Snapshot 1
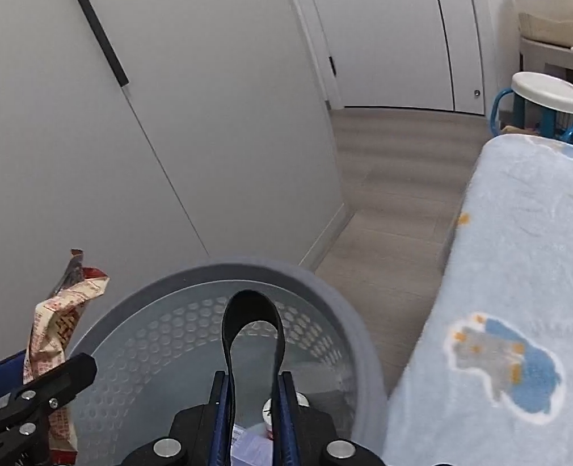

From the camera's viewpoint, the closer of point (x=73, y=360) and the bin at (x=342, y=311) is point (x=73, y=360).
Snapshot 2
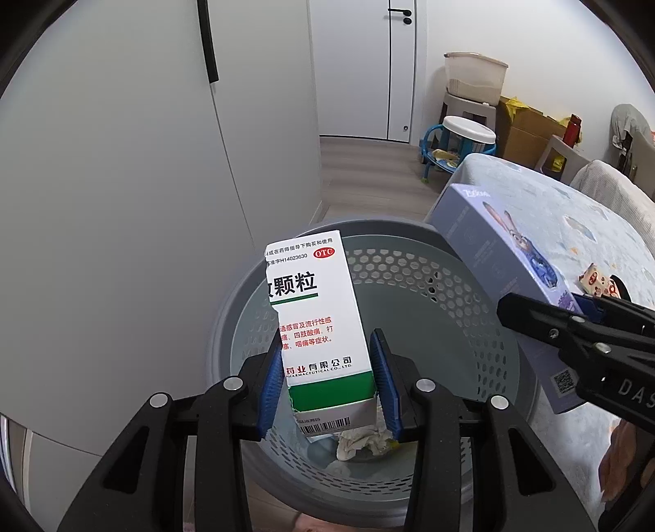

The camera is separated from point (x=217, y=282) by 44.0 centimetres.
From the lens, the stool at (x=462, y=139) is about 87.2 centimetres away.
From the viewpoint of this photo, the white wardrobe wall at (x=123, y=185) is 20.5 centimetres away.
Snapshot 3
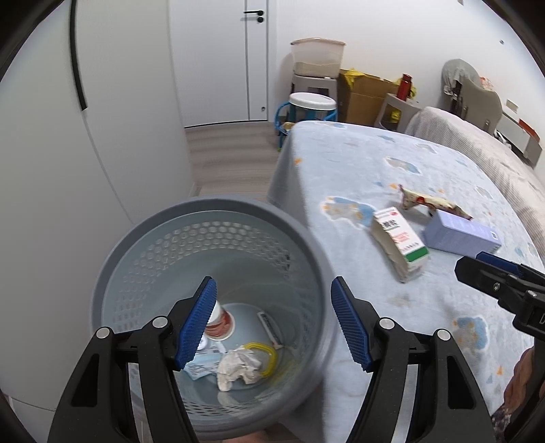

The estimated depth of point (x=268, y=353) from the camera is 35.8 centimetres.
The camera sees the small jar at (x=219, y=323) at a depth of 34.2 centimetres.
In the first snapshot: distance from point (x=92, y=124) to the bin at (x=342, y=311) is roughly 40.7 centimetres
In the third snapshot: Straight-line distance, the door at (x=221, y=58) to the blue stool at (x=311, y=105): 96.5 centimetres.
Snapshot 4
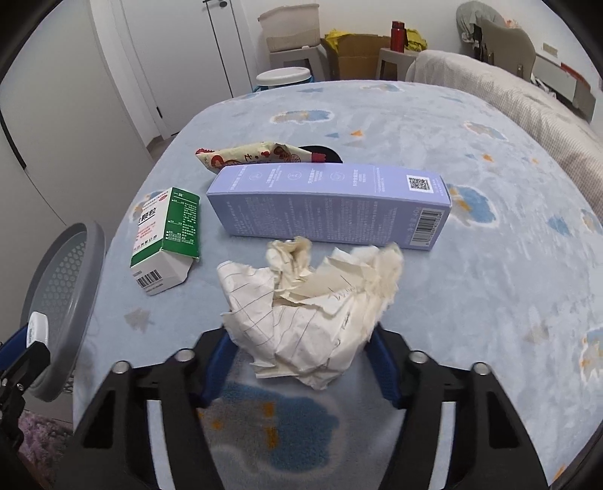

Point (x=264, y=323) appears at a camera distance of 9.0 centimetres.
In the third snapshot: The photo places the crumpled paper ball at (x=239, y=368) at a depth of 30.0 centimetres.
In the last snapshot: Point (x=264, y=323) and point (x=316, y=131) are 24.7 centimetres apart.
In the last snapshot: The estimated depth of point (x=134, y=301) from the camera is 15.0 centimetres.
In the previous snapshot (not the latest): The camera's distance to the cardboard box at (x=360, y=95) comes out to 114.9 centimetres.
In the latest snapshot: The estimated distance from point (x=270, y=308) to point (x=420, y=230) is 10.0 centimetres.
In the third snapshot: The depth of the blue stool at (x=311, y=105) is 93.4 centimetres.
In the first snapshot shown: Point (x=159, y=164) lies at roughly 51.2 centimetres from the camera.
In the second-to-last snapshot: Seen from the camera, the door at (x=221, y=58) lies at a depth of 118.3 centimetres.
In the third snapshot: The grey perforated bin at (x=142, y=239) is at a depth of 23.7 centimetres.
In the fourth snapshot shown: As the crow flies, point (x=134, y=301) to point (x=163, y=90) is 192.3 centimetres.
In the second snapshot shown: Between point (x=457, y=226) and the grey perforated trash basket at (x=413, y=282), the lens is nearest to point (x=457, y=226).
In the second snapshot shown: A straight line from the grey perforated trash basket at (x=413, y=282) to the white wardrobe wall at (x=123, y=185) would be 36.9 centimetres long.
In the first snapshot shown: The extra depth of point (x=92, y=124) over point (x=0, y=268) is 8.7 centimetres.
